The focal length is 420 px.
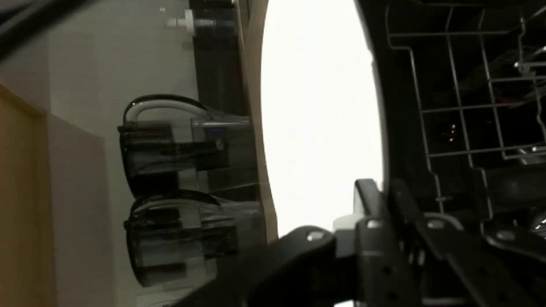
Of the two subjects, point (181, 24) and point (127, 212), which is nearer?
point (127, 212)

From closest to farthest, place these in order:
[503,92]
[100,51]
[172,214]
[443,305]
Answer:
[443,305]
[503,92]
[172,214]
[100,51]

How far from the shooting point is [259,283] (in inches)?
3.92

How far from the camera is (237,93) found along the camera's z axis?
1060 mm

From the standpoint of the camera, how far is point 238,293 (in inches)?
3.79

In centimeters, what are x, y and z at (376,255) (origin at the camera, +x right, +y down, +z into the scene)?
(2.6, 2.6, 10.3)

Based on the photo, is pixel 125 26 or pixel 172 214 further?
pixel 125 26

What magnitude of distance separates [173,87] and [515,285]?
3.426 feet

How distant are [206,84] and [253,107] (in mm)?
233

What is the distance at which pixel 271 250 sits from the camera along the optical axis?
0.376ft

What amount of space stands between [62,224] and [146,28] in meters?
0.504

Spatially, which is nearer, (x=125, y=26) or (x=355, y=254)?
(x=355, y=254)

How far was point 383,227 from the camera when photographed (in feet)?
0.405

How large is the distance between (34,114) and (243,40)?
1.572 feet

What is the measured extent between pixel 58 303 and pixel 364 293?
101.1cm

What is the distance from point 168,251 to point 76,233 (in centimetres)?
26.6

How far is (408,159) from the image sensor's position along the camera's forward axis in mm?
512

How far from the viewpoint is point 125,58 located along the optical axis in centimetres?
107.1

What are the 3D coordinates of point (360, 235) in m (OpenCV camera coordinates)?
(0.025, 0.024, 0.119)

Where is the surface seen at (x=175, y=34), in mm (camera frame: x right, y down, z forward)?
(-242, -299, 1103)

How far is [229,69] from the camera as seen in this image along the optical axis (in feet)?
3.510

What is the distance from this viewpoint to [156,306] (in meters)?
0.960

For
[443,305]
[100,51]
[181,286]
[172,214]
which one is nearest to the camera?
[443,305]
